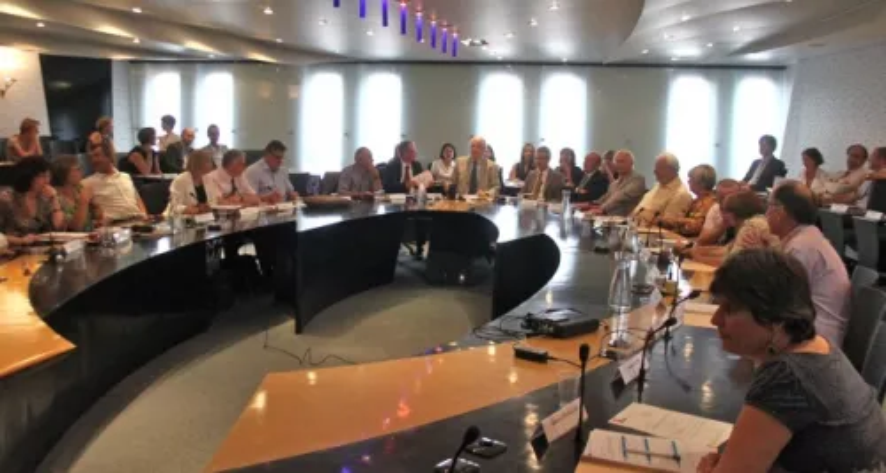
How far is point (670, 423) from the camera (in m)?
1.703
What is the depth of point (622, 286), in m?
2.828
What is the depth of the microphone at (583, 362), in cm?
163.3
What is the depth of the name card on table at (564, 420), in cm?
156.3
